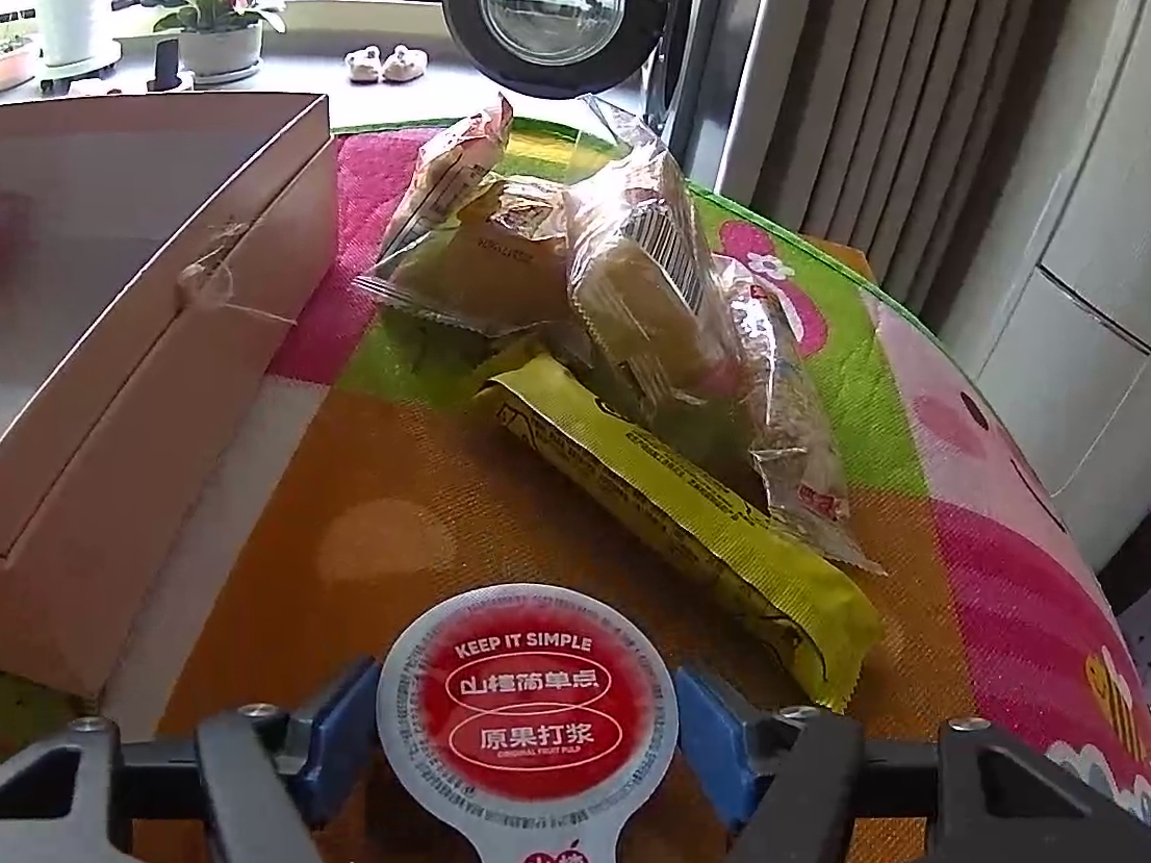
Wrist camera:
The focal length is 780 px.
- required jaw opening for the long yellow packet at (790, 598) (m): 0.023
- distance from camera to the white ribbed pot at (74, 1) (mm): 1754
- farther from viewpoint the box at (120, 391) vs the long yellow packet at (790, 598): long yellow packet
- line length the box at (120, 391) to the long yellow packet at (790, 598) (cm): 15.6
